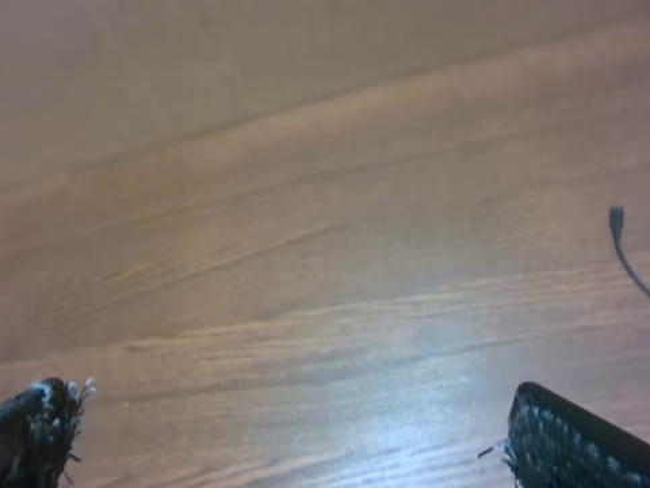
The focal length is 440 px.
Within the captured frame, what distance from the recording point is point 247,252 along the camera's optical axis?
2.008 feet

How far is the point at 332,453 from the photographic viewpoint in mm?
457

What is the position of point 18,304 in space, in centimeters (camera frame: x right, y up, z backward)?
(-48.8, -9.6, -66.6)

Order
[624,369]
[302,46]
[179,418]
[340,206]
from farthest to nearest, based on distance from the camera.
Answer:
[302,46] > [340,206] > [179,418] > [624,369]

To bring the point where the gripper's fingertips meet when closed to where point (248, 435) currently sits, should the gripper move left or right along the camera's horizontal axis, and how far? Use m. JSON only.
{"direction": "left", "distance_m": 0.079}

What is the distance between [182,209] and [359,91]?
1.137 ft

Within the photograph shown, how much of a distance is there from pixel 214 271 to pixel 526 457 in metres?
0.552

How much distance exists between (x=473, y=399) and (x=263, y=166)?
44.3 centimetres

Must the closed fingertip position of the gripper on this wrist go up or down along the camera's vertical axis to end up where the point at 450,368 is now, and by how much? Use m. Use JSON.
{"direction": "down", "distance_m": 0.097}

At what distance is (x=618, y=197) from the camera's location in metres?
0.529

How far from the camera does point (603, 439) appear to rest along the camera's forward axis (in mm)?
71

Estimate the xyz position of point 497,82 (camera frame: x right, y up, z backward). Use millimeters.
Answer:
(256, 241, -665)

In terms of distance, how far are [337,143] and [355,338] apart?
1.021 feet

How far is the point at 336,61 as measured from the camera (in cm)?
68.4

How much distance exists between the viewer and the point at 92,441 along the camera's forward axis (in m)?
0.522

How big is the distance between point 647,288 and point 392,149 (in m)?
0.346

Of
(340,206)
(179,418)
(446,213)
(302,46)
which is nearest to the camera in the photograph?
(179,418)

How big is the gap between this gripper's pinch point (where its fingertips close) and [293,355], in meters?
0.438

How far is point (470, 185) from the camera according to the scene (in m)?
0.583

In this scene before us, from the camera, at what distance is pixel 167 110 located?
0.727 m

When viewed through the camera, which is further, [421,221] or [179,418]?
[421,221]

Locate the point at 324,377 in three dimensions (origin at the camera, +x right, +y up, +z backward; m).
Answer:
(-0.001, -0.151, -0.499)

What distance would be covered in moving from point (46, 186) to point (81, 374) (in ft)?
1.377

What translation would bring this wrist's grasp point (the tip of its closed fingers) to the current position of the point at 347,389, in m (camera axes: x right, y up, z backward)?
(0.030, -0.126, -0.391)

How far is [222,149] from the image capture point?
73.4cm

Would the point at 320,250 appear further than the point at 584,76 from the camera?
No

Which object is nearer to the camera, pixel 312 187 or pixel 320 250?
pixel 320 250
